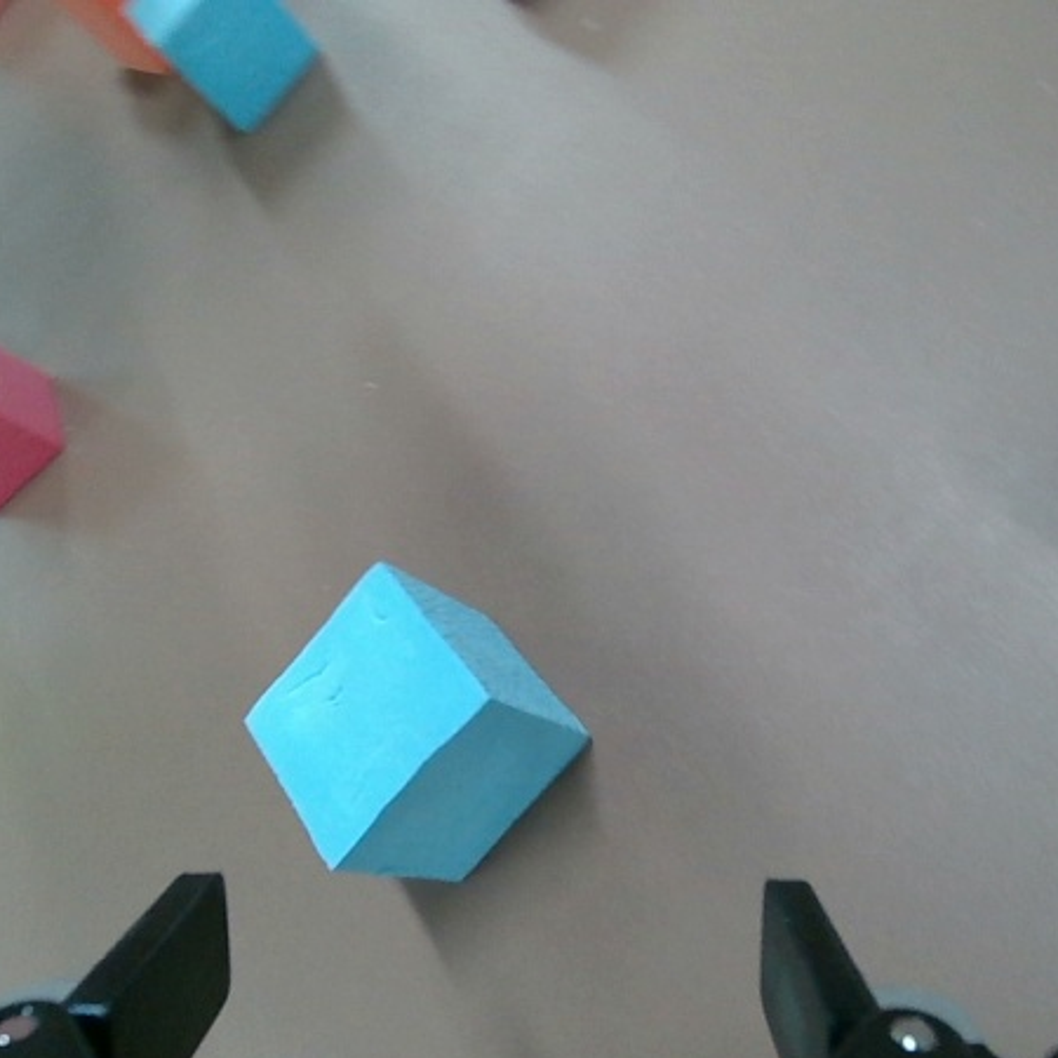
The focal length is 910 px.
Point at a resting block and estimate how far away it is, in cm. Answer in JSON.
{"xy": [407, 734], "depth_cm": 23.3}
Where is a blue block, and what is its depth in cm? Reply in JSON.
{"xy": [240, 48], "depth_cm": 46.3}
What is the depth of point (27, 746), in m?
0.401
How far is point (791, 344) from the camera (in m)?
0.292
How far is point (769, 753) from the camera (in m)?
0.250
